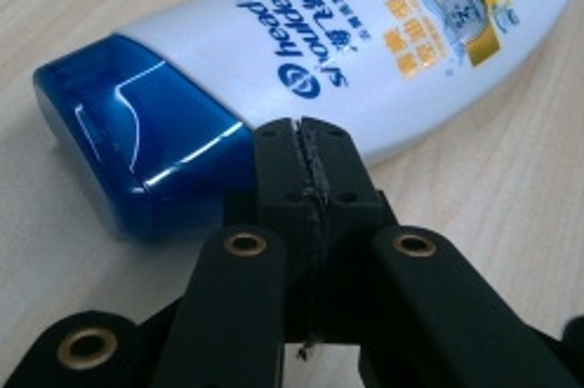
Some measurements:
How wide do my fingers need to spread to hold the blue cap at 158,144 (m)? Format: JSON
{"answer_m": 0.032}

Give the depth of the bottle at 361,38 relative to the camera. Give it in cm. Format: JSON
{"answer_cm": 12.9}

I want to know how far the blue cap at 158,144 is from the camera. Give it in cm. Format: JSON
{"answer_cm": 10.9}

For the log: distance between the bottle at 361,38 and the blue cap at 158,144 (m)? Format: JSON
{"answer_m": 0.057}

